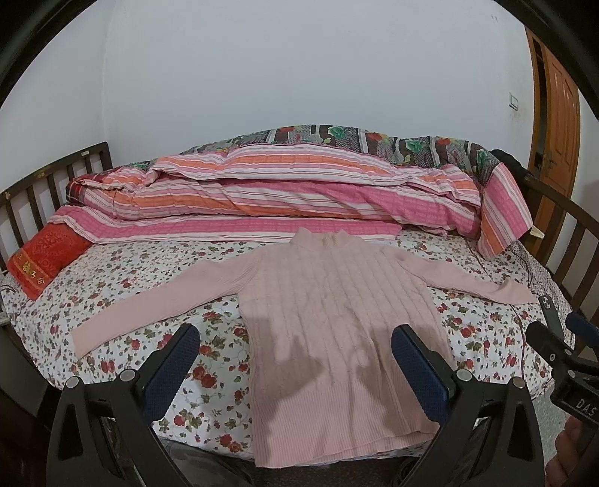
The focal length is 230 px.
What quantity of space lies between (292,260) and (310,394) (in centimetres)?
31.2

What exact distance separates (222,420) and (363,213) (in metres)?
0.601

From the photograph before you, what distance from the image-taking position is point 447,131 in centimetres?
69.0

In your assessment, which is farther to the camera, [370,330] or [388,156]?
[388,156]

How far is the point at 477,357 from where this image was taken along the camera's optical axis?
28.2cm

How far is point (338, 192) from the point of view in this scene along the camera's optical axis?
0.607m

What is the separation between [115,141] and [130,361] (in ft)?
3.933

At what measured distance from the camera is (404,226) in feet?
2.281

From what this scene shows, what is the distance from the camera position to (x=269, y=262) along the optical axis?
516mm

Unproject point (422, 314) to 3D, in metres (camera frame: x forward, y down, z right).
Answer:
(0.363, 0.097, 0.230)

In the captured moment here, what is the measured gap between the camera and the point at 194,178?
60.3 cm

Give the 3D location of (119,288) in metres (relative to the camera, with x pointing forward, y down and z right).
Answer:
(0.408, 0.064, -0.399)

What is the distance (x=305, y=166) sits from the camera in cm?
59.6

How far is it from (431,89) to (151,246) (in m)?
1.168

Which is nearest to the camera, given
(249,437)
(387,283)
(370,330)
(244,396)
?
(249,437)

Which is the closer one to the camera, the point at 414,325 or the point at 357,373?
the point at 357,373

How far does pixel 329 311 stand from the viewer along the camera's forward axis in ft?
1.272

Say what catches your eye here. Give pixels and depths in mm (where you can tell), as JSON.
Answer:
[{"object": "floral bed sheet", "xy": [157, 270], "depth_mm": 474}, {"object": "red cushion", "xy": [45, 259]}, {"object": "pale pink ribbed knit sweater", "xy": [337, 318], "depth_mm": 370}]
